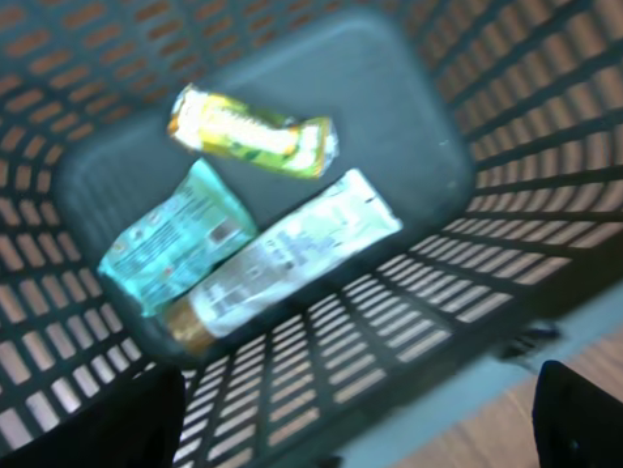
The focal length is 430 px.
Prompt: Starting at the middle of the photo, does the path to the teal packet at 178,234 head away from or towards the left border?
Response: towards

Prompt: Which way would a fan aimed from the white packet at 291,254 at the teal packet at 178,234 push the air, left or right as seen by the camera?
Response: left

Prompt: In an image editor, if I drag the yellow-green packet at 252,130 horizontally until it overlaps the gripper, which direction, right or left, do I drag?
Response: right

